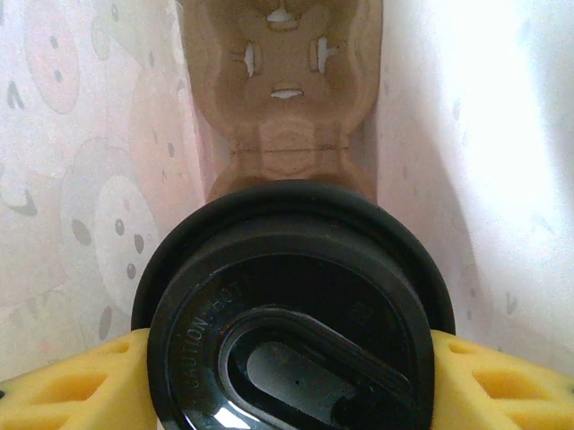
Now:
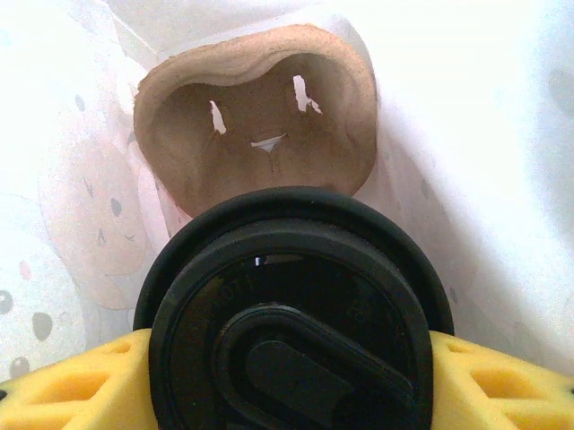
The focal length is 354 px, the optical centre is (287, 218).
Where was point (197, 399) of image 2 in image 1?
moved
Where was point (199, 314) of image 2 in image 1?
moved
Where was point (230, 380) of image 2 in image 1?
moved
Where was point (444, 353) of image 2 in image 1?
on the gripper
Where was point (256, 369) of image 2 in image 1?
moved
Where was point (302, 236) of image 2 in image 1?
moved
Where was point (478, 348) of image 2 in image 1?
on the gripper
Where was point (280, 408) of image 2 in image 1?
moved
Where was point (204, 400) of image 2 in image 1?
moved
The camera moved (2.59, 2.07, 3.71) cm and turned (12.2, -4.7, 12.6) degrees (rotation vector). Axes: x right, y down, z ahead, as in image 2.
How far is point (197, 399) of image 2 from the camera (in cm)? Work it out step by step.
Same point in image 1: it moved, so can't triangulate
Estimated depth ≈ 8.3 cm
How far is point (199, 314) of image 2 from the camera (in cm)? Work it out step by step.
Same point in image 1: it moved, so can't triangulate
Estimated depth ≈ 8.2 cm
